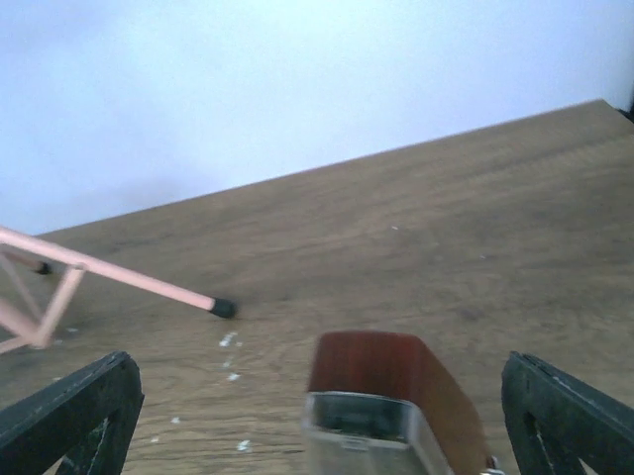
**Which direction, left or right, would you tug the pink stand near 30,332 to get it farther from the middle of the image?**
Left

**Would swinging the camera right bring the pink stand near 30,332 closer to the middle of the image?**
No

